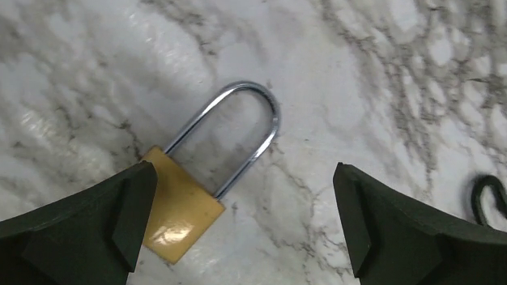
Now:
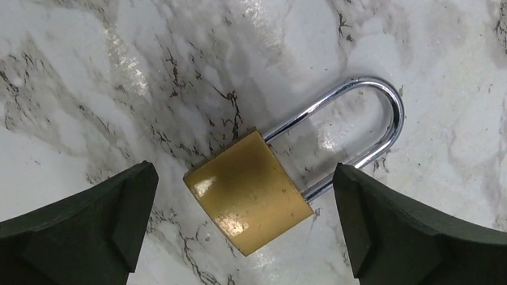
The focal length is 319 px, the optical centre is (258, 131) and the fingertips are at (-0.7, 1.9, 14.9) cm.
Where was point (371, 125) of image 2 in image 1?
[254, 118]
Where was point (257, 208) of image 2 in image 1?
[173, 216]
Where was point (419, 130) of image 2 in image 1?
[295, 112]
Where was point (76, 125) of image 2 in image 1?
out of view
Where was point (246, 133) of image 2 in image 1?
[147, 153]
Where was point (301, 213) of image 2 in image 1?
[214, 210]
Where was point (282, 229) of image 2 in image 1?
[201, 230]
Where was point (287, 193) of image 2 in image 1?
[196, 196]
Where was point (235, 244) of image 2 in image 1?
[166, 258]
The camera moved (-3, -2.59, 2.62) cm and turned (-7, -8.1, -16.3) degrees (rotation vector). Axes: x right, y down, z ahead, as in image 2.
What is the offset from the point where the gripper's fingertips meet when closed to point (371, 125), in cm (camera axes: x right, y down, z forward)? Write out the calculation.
In image 1: (254, 118)
Lens distortion: small
Without the rotation = (254, 118) rotated by (7, 8.1, 16.3) degrees = (309, 85)
Shift in x = 309 - 371 = -62 px
Pixels from centre = 309 - 258 = 51 px
Depth = (focal length * move right - pixels from centre * move ahead) / shift = (319 * (-3) - 51 * 2.62) / (-62) = (-957 - 133.62) / (-62) = -1090.62 / (-62) = 17.6 cm
Right of the camera = (x - centre x) * depth / focal length = (371 - 258) * 17.6 / 319 = 6.2 cm
Down from the camera = (y - centre y) * depth / focal length = (125 - 131) * 17.6 / 319 = -0.3 cm
From the fingertips = (right, down, depth) - fingertips = (6.2, -0.3, 17.6) - (-0.7, 1.9, 14.9) = (6.9, -2.2, 2.7) cm
Between the fingers? no
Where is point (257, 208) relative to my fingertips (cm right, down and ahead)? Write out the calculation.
In image 1: (173, 216)
Lens distortion: small
Without the rotation = (173, 216) rotated by (7, 8.1, 16.3) degrees = (207, 154)
Shift in y = 154 - 208 = -54 px
Pixels from centre = 154 - 131 = 23 px
Depth = (focal length * move down - pixels from centre * move ahead) / shift = (319 * (-2.59) - 23 * 2.62) / (-54) = (-826.21 - 60.26) / (-54) = -886.47 / (-54) = 16.4 cm
Right of the camera = (x - centre x) * depth / focal length = (257 - 258) * 16.4 / 319 = -0.1 cm
Down from the camera = (y - centre y) * depth / focal length = (208 - 131) * 16.4 / 319 = 4.0 cm
From the fingertips = (right, down, depth) - fingertips = (-0.1, 4.0, 16.4) - (-0.7, 1.9, 14.9) = (0.6, 2.1, 1.5) cm
Between the fingers? no
